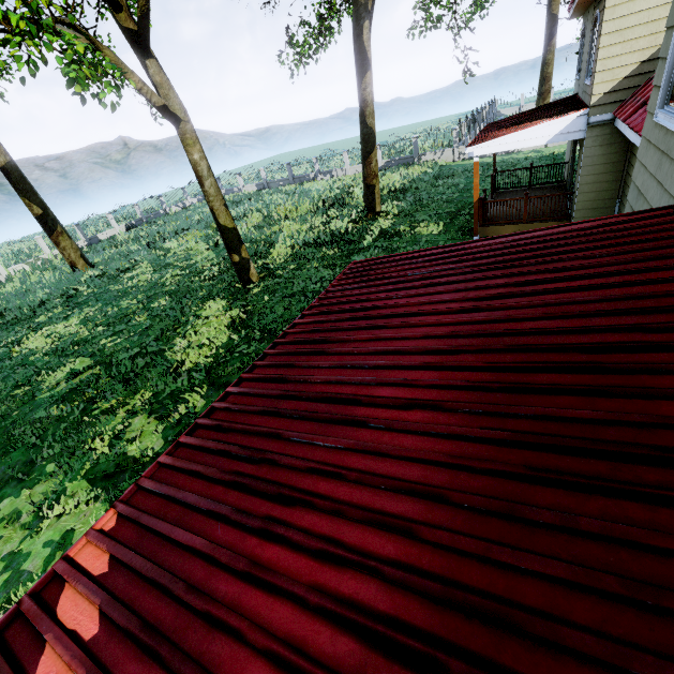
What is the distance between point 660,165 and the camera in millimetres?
3471

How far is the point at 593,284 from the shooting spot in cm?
237

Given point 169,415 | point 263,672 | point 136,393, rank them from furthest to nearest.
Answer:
point 136,393 > point 169,415 > point 263,672

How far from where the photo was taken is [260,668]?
1.16m

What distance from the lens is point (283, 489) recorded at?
1.76 meters

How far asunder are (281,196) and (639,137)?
87.2ft

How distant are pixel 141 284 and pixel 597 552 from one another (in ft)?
65.5

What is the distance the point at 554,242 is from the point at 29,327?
19989mm

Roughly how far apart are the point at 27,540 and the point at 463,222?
52.6ft

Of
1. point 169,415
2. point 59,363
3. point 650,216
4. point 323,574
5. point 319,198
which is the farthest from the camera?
point 319,198

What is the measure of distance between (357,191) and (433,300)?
78.3 feet

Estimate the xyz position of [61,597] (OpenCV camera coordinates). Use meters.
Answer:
(-1.36, 1.28, 1.68)

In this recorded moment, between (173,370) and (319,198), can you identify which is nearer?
(173,370)

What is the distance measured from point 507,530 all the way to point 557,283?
1982 millimetres

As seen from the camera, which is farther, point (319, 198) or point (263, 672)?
point (319, 198)

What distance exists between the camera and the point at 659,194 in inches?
135

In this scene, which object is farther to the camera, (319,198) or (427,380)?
(319,198)

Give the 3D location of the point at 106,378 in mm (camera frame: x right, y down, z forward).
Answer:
(-6797, 1225, 10081)

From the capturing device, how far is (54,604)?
65.3 inches

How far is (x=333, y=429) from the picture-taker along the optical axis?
2041mm

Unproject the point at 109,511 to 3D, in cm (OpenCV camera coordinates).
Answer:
(-137, 105, 205)

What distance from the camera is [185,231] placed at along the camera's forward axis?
25511 mm

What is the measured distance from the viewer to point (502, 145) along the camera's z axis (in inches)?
421
